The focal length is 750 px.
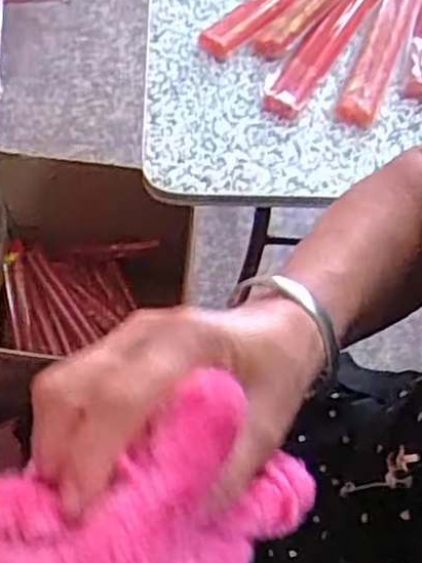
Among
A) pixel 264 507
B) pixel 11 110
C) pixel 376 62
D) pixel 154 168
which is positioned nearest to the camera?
pixel 264 507

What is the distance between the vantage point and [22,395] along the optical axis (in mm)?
1107

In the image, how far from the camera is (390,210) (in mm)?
420

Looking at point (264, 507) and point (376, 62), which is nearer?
point (264, 507)

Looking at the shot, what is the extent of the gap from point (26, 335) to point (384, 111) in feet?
2.310

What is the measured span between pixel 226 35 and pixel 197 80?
6.6cm

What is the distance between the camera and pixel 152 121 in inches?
29.92

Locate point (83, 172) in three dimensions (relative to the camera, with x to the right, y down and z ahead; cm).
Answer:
(-19.7, -16.5, 116.6)

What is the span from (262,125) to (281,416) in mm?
516

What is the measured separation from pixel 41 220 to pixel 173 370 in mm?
991

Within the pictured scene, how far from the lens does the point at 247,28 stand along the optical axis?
823 millimetres

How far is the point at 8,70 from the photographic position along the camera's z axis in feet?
5.169

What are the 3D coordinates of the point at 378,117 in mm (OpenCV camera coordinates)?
(160, -157, 775)

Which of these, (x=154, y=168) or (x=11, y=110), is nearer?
(x=154, y=168)

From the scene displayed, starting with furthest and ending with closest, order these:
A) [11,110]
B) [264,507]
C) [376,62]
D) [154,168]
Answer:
[11,110], [376,62], [154,168], [264,507]

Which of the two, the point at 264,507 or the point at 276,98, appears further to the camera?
the point at 276,98

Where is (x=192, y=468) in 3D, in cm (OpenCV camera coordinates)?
(-0.6, 5.7, 22.4)

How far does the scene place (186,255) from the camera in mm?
1321

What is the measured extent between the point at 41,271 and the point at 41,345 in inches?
4.85

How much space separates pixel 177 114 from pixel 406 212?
1.293 feet

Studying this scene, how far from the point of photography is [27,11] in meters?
1.612

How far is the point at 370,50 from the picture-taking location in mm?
814

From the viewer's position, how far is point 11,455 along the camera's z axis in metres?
1.114
